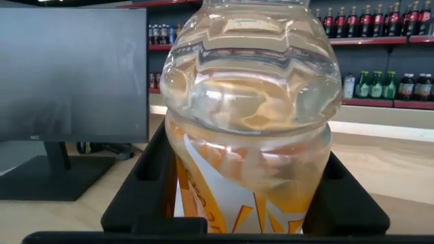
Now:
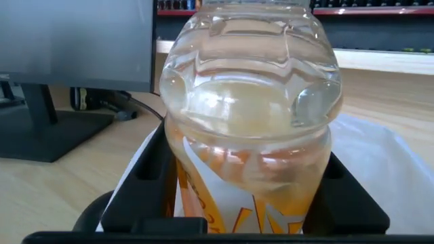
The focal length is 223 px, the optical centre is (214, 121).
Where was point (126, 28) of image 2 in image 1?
[126, 98]
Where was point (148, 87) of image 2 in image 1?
[144, 138]
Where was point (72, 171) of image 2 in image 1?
[90, 207]
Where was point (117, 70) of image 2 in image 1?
[120, 127]
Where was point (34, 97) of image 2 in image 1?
[53, 149]
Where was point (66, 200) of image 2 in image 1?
[91, 229]
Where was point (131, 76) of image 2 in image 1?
[131, 132]
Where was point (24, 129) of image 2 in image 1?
[45, 175]
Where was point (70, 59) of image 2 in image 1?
[84, 121]
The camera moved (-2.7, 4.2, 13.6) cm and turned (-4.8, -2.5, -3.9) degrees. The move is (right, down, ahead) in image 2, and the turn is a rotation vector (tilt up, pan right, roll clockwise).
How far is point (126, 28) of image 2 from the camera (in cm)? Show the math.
In image 1: (126, 98)
Lens distortion: small
Without the rotation = (126, 98) rotated by (4.8, 2.5, 3.9) degrees = (138, 74)
Shift in y = 74 − 28 = 46 px
Pixels from centre = 74 − 121 = -47 px
Depth = (focal length × move down − pixels from centre × move ahead) / shift = (223 × 4.2 − (-47) × 13.6) / 46 = (936.6 − (-639.2)) / 46 = 1575.8 / 46 = 34.3 cm
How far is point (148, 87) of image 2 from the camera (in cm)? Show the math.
In image 1: (144, 138)
Lens distortion: small
Without the rotation = (144, 138) rotated by (4.8, 2.5, 3.9) degrees = (154, 115)
Shift in y = 115 − 87 = 28 px
Pixels from centre = 115 − 121 = -6 px
Depth = (focal length × move down − pixels from centre × move ahead) / shift = (223 × 4.2 − (-6) × 13.6) / 28 = (936.6 − (-81.6)) / 28 = 1018.2 / 28 = 36.4 cm
